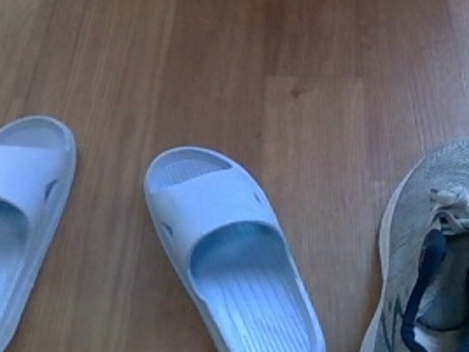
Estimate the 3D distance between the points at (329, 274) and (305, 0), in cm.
34.2
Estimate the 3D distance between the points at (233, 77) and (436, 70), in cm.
22.7
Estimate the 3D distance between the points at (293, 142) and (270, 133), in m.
0.025
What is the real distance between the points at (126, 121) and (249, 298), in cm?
23.3
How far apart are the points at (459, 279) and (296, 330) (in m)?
0.137
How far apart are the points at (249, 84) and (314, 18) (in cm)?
12.8
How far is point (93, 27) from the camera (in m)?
0.791
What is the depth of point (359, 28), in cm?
79.1
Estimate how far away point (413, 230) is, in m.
0.565
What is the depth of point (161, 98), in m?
0.724
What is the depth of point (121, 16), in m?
0.797
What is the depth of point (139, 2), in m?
0.817
